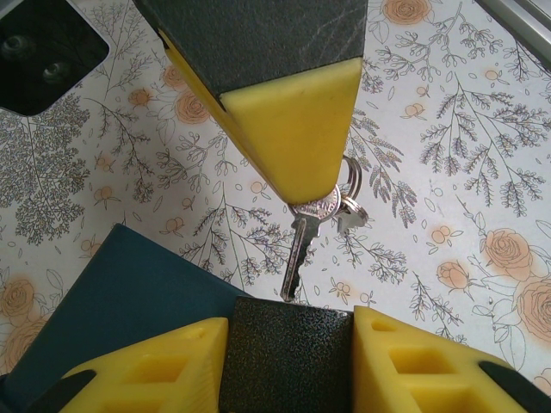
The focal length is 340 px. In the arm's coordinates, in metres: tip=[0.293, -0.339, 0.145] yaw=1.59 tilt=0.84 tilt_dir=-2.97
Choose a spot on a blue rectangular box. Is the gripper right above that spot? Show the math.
Blue rectangular box: pixel (129, 293)
Where the gripper would land: (284, 329)
Offset right in the image ≈ -0.049 m
Offset up in the image ≈ 0.011 m
Image right, in the arm's axes = (cos(yaw), sin(yaw)) = (cos(1.59), sin(1.59)) = (-0.019, 1.000)
Image up, in the arm's axes = (-sin(yaw), cos(yaw)) = (-1.000, -0.019)
Move = offset right · image right + offset up · image up = -0.049 · (-0.019, 1.000) + 0.011 · (-1.000, -0.019) = (-0.010, -0.049) m
Goal = tip + move = (0.293, -0.339) + (-0.010, -0.049) = (0.283, -0.388) m
Distance to move = √((-0.010)² + (-0.049)²) = 0.050 m
Lined up (within 0.02 m)? 0.050 ≥ 0.02, so no
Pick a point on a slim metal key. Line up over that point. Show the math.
Slim metal key: pixel (300, 249)
Where the gripper would land: (284, 329)
Offset right in the image ≈ 0.004 m
Offset up in the image ≈ 0.025 m
Image right, in the arm's axes = (cos(yaw), sin(yaw)) = (cos(1.59), sin(1.59)) = (-0.019, 1.000)
Image up, in the arm's axes = (-sin(yaw), cos(yaw)) = (-1.000, -0.019)
Move = offset right · image right + offset up · image up = 0.004 · (-0.019, 1.000) + 0.025 · (-1.000, -0.019) = (-0.025, 0.004) m
Goal = tip + move = (0.293, -0.339) + (-0.025, 0.004) = (0.268, -0.335) m
Distance to move = √((-0.025)² + 0.004²) = 0.025 m
Lined up already (within 0.02 m)? 0.025 ≥ 0.02, so no
